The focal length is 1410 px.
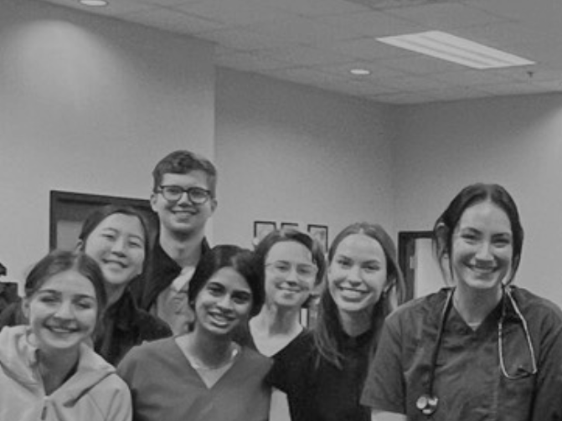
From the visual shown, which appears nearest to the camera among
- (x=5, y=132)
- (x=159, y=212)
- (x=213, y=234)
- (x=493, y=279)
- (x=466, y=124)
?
(x=493, y=279)

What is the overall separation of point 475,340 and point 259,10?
4.62m

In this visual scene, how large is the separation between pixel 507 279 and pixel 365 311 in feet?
1.01

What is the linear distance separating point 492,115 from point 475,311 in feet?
24.6

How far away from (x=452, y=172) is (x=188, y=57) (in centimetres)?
296

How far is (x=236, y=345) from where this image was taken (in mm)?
3048

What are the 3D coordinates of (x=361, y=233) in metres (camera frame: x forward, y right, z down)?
(3.06, 0.17, 0.05)

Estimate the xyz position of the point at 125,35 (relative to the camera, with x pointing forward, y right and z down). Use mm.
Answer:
(7619, -813, -925)

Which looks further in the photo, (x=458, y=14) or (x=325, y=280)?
(x=458, y=14)

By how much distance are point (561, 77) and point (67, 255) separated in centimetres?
652

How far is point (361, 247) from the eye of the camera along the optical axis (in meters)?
2.96

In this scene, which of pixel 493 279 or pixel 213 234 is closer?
pixel 493 279

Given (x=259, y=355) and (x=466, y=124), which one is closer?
(x=259, y=355)

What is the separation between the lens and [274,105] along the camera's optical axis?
9514mm

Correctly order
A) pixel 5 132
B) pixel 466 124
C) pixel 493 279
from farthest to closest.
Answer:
1. pixel 466 124
2. pixel 5 132
3. pixel 493 279

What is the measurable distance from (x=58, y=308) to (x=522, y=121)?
7419 mm

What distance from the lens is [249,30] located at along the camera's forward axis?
7.79 m

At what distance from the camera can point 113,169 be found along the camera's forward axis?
7.57m

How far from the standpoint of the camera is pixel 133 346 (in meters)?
3.35

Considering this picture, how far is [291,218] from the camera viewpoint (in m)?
9.62

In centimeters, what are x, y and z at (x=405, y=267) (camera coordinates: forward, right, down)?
(1039, 92, 42)

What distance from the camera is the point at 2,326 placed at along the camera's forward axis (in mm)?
3313

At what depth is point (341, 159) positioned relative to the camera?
10.1 m
